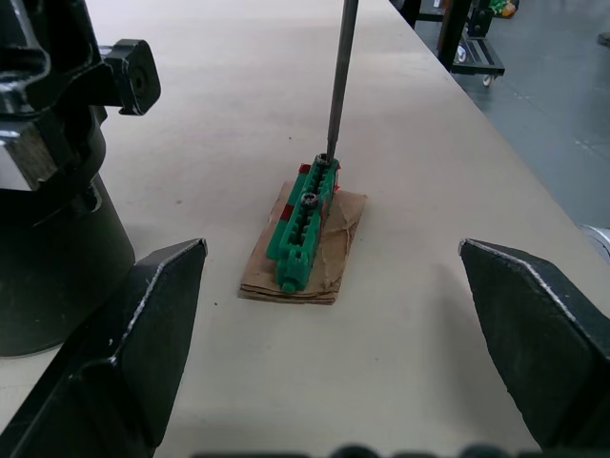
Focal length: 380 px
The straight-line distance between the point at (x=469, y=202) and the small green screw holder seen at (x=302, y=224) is 6.6 cm.
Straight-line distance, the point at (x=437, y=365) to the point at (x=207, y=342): 5.7 cm.
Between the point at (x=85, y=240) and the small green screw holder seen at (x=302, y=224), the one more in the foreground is the point at (x=85, y=240).
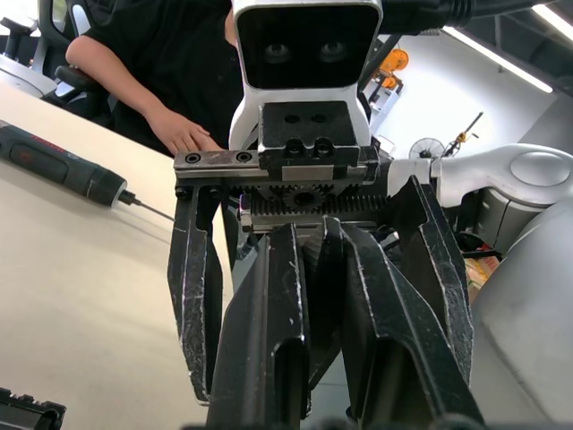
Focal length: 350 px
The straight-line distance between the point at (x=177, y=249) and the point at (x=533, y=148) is 27.6 cm.
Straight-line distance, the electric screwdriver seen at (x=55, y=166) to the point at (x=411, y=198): 39.3 cm.
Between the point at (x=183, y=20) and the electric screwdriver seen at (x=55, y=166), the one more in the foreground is the electric screwdriver seen at (x=55, y=166).
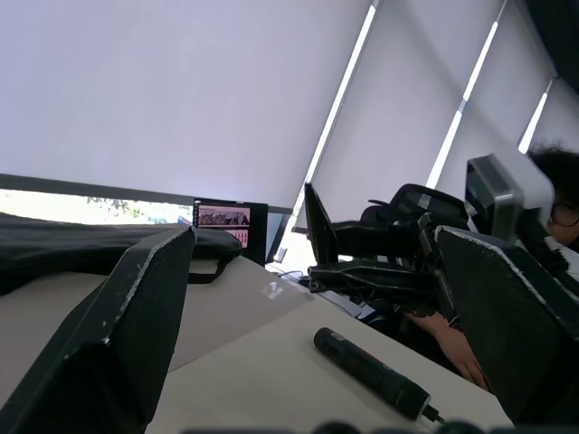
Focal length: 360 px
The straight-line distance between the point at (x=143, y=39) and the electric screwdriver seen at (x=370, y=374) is 79.7 cm.
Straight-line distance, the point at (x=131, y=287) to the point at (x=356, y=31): 143.1 cm.
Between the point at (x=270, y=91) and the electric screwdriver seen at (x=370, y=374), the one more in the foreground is the electric screwdriver seen at (x=370, y=374).
